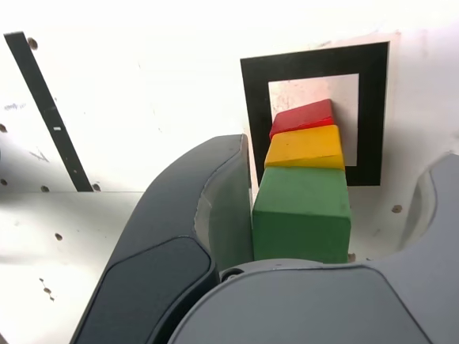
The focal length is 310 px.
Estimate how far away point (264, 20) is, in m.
0.203
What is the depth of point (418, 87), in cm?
20.3
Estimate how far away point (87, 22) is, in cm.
22.8
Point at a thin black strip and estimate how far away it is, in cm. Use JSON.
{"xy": [48, 111], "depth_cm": 27.4}
